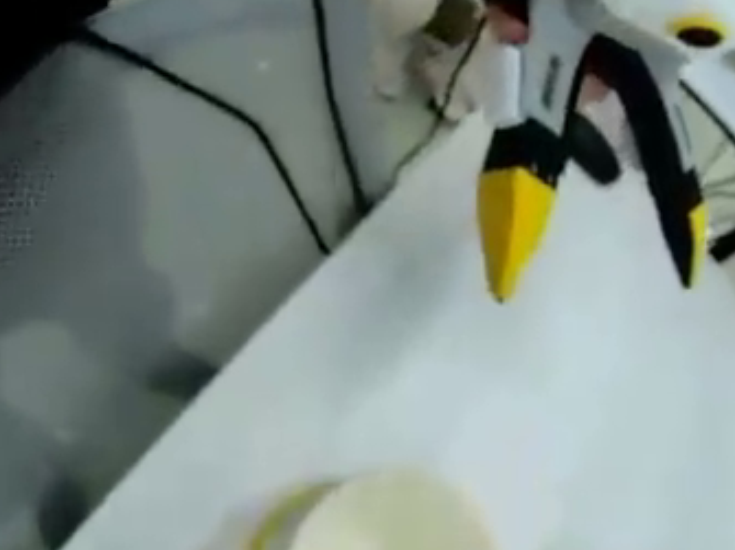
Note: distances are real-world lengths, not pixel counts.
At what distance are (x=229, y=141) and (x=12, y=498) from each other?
0.229 meters

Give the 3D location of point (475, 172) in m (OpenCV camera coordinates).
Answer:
(0.094, -0.090, 0.390)

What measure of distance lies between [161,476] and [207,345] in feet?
0.285

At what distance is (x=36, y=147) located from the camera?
6.10 inches

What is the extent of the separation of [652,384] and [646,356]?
2.5 cm

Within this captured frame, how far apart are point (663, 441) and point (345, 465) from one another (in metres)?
0.287

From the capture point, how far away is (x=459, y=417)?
0.908ft

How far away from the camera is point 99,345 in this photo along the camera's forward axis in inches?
8.35

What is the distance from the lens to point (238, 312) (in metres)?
0.281

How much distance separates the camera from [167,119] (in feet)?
0.656

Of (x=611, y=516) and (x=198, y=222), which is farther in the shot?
(x=611, y=516)

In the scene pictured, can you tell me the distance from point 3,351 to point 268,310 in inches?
6.64

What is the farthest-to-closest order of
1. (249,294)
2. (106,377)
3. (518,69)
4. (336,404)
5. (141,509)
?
(249,294) → (336,404) → (106,377) → (141,509) → (518,69)

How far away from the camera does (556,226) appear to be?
390 mm

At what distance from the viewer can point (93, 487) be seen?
21.8cm

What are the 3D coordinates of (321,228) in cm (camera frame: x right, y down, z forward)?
(-3.0, -3.1, 31.4)

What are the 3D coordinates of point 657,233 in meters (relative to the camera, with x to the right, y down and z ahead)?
(0.329, -0.063, 0.454)

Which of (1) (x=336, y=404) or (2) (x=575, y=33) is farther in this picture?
(1) (x=336, y=404)

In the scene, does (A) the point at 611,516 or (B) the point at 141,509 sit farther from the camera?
(A) the point at 611,516

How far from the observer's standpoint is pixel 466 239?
347 mm

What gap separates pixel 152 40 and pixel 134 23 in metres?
0.012

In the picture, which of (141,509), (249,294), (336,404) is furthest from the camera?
(249,294)

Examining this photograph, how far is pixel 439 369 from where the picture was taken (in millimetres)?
288
